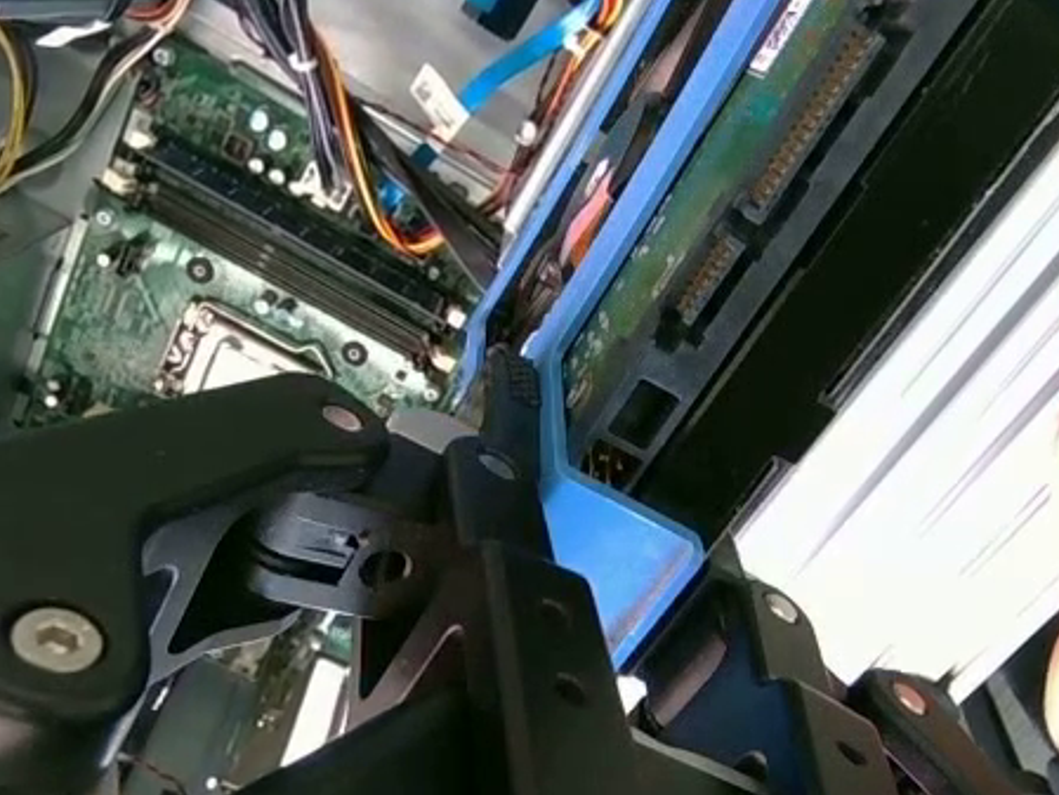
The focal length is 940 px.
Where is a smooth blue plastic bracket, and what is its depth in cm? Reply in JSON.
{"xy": [635, 557], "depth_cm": 13.3}
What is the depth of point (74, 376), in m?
0.43
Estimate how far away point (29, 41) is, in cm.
36.8
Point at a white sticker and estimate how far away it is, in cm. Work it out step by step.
Position in the image: (437, 97)
Edge pixels: (418, 79), (458, 132)
Span in pixels = sqrt((458 - 418)^2 + (132 - 79)^2) = 66 px
Real span ≈ 2.5 cm
Depth = focal length * real span / span in pixels = 940 * 2.5 / 66 = 35.6 cm
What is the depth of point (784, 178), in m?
0.12
